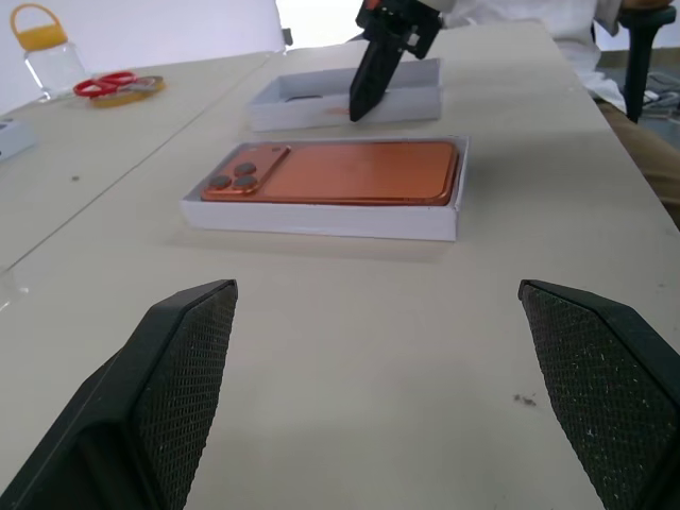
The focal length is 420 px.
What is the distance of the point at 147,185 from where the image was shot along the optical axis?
13.54 inches

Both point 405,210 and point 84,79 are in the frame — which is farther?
point 84,79

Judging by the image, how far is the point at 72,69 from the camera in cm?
64.5

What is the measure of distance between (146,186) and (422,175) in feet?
0.755

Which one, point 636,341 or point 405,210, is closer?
point 636,341

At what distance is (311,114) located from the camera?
0.375 meters

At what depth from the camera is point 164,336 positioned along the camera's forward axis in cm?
6.8

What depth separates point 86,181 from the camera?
37.5cm

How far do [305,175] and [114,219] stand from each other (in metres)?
0.150

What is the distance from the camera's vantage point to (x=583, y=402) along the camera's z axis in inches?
3.06

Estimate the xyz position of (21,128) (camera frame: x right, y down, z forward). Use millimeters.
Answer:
(-366, -152, 483)

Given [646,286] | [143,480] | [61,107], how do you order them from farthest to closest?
1. [61,107]
2. [646,286]
3. [143,480]

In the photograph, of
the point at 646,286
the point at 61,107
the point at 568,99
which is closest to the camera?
the point at 646,286

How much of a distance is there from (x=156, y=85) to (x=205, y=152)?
0.991 ft

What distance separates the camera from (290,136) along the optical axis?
0.375 metres

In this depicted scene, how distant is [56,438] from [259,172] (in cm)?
23.5

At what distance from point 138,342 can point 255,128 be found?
36.4 centimetres

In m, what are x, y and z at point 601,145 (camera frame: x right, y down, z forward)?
(0.177, -0.077, 0.279)

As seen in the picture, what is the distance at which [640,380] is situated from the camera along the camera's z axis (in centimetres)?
6.3

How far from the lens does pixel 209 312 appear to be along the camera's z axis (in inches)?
3.34

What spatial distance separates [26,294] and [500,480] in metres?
0.268

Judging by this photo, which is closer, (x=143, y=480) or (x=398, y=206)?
(x=143, y=480)

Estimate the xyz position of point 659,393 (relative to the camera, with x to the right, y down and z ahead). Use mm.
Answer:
(46, 19, 59)
